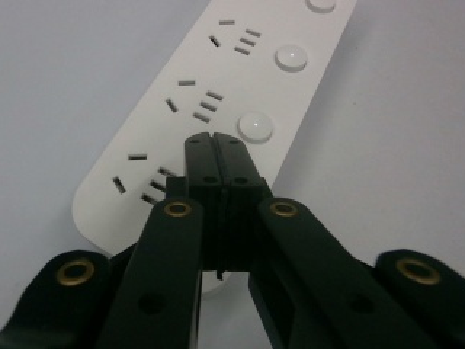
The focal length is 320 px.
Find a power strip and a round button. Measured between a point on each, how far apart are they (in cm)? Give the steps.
Power strip: at (233, 87), depth ≈ 14.5 cm
Round button: at (289, 57), depth ≈ 14.9 cm
Offset in the image plane ≈ 3.2 cm
Depth offset = 14.9 − 14.5 = 0.4 cm
Distance = √(offset in the image plane² + depth offset²) = √(3.2² + 0.4²) = 3.2 cm
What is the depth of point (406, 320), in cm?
4.9
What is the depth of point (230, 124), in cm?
13.8
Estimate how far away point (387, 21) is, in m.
0.200
